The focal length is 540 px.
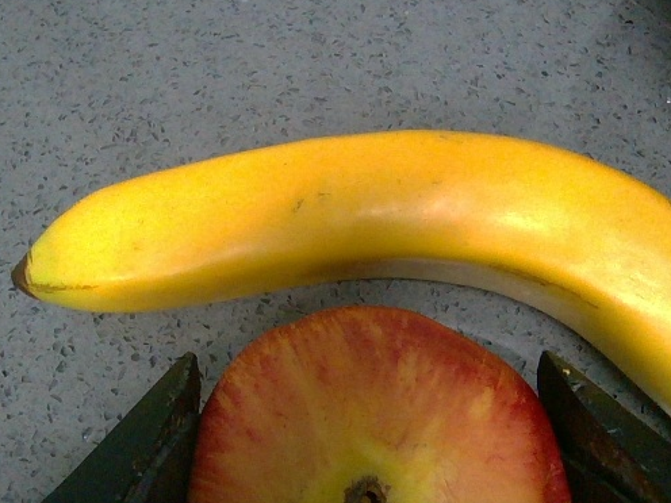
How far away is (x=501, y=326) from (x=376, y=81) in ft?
0.29

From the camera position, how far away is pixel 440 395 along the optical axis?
77mm

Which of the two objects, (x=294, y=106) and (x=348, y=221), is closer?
(x=348, y=221)

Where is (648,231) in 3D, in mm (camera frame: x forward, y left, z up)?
(120, -68, 4)

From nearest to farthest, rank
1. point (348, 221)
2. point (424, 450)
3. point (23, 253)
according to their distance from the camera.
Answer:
1. point (424, 450)
2. point (348, 221)
3. point (23, 253)

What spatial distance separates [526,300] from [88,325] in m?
0.12

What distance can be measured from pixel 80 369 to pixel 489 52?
0.535 feet

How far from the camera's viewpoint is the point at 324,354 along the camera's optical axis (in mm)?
79

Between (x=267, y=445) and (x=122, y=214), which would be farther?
(x=122, y=214)

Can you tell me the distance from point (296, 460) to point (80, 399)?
0.09 m

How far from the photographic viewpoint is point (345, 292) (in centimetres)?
15.1

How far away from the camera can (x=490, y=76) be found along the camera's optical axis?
0.18 meters

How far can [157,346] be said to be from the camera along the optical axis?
0.14m

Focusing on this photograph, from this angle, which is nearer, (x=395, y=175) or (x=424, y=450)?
(x=424, y=450)

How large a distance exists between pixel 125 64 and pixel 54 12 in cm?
4.1

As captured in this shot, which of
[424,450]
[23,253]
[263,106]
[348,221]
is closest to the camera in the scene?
[424,450]

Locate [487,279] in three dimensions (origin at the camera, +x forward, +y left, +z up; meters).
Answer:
(0.133, -0.037, -0.007)

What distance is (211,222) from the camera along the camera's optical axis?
12.3 centimetres

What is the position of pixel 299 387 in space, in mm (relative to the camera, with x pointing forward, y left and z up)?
(78, 5, -20)

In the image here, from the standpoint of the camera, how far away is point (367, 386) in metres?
0.08

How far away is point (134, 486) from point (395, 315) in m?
0.04

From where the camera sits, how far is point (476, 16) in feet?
0.63

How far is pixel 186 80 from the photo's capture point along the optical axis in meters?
0.18
